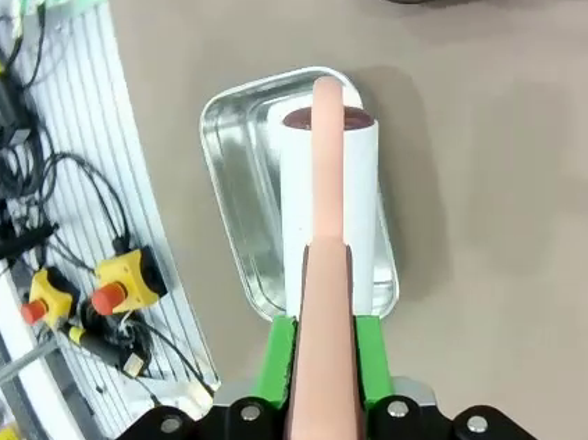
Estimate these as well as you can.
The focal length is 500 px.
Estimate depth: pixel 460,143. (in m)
0.344 m
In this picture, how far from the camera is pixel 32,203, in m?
0.808 m
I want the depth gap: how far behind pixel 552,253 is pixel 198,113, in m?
0.099 m
